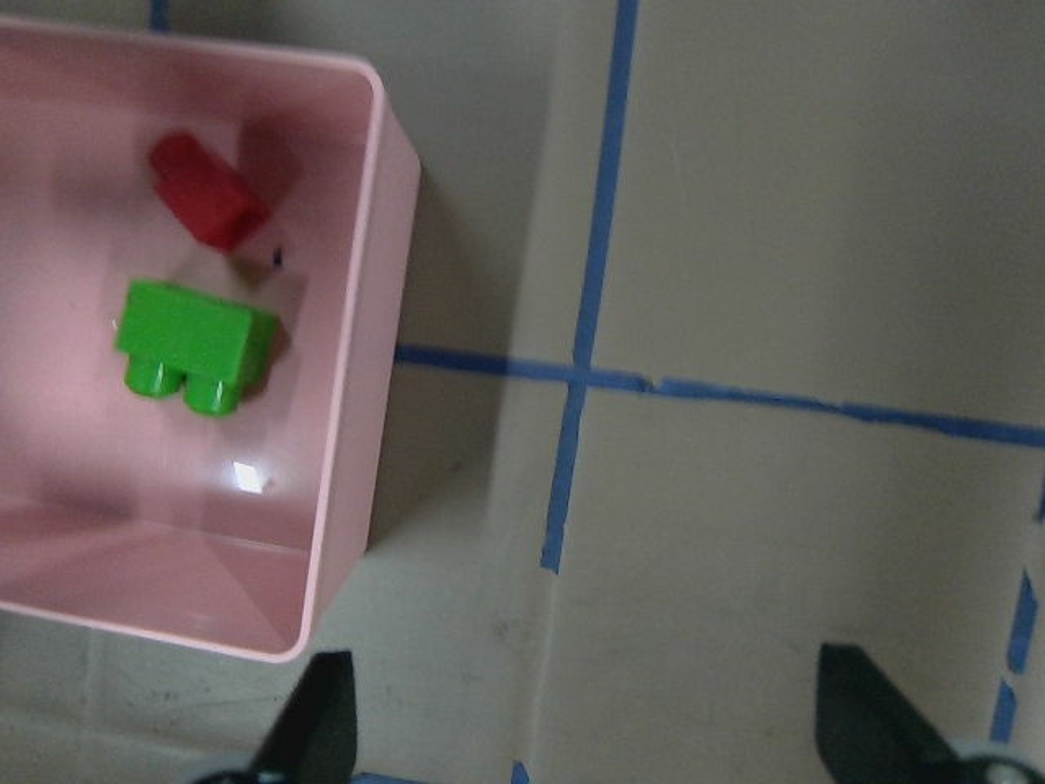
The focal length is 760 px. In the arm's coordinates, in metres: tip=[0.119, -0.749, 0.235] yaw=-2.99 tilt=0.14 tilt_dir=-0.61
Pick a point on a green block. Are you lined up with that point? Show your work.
Green block: pixel (204, 342)
Where the gripper would land: (595, 494)
Offset right in the picture ≈ -0.188 m
Offset up in the picture ≈ 0.081 m
Picture right, in the arm's axes = (cos(yaw), sin(yaw)) = (cos(-2.99), sin(-2.99)) = (-0.989, -0.151)
Picture up, in the arm's axes = (-sin(yaw), cos(yaw)) = (0.151, -0.989)
Move = offset right · picture right + offset up · picture up = -0.188 · (-0.989, -0.151) + 0.081 · (0.151, -0.989) = (0.198, -0.052) m
New position = tip + move = (0.119, -0.749) + (0.198, -0.052) = (0.317, -0.801) m
Distance to move = √(0.198² + (-0.052)²) = 0.205 m
Lined up (within 0.02 m)? 0.205 ≥ 0.02, so no
